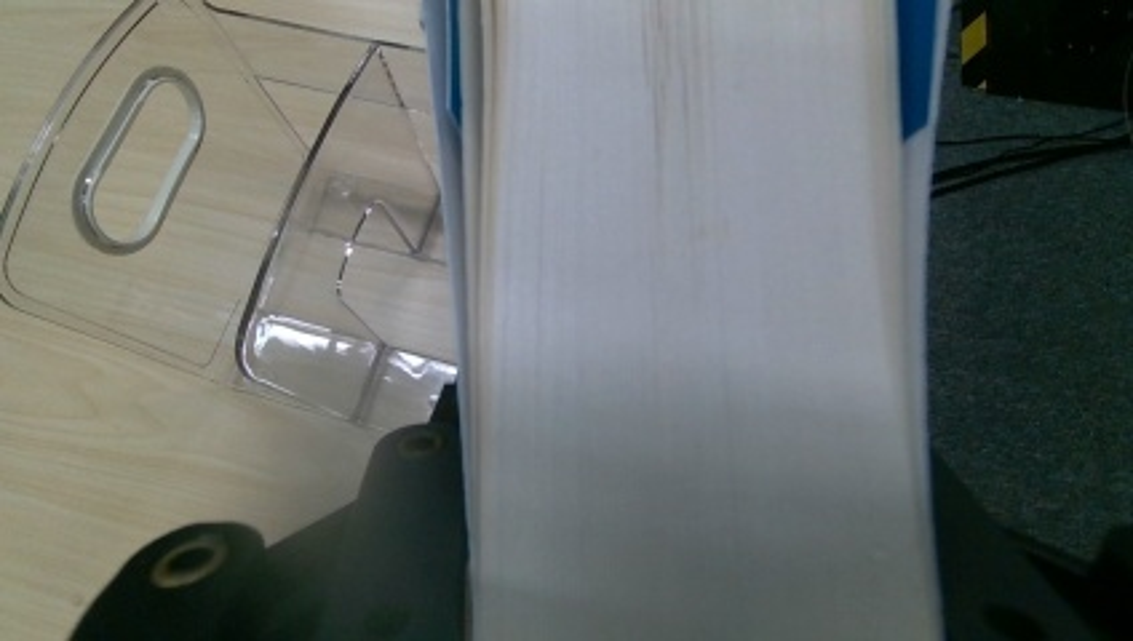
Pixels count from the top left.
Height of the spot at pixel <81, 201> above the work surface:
12.6 centimeters
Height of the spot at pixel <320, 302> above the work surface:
0.0 centimeters
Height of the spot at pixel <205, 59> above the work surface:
11.1 centimeters
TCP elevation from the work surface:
19.7 centimeters
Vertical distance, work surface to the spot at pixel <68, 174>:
13.4 centimeters
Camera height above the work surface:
30.7 centimeters
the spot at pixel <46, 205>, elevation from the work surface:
13.6 centimeters
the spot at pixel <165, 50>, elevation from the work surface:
12.7 centimeters
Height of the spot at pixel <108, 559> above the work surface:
0.0 centimeters
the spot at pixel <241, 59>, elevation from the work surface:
9.6 centimeters
